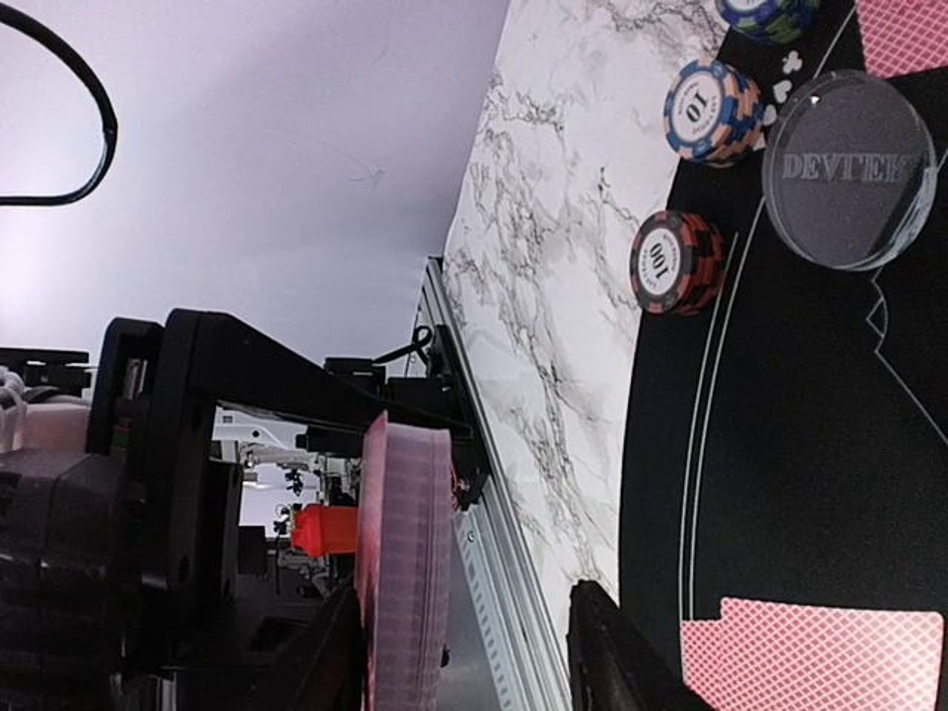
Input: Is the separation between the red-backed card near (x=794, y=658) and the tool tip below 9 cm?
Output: nope
